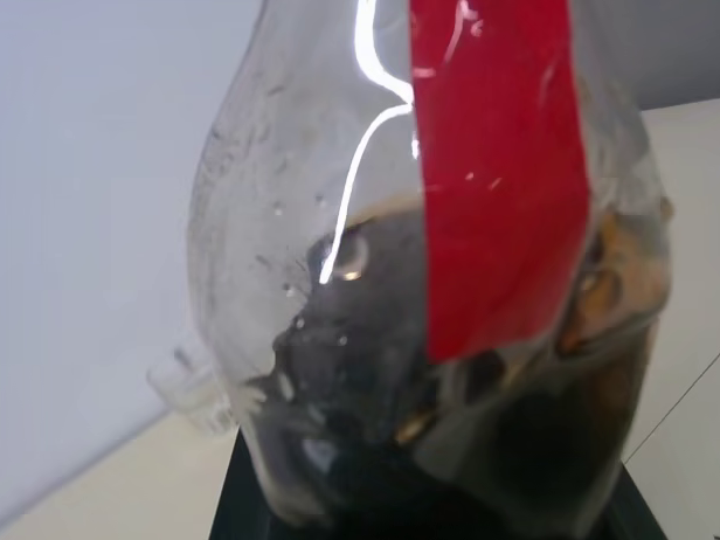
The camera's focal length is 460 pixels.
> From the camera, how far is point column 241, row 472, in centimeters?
Roughly 6.7cm from the viewpoint.
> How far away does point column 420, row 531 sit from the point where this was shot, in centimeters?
The depth is 6.2cm.
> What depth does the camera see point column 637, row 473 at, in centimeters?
It's roughly 23.1cm from the lens.
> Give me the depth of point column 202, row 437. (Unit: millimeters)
Approximately 427mm.
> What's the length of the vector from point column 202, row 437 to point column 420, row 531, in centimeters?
approx 41.5cm
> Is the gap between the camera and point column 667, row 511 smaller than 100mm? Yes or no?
No
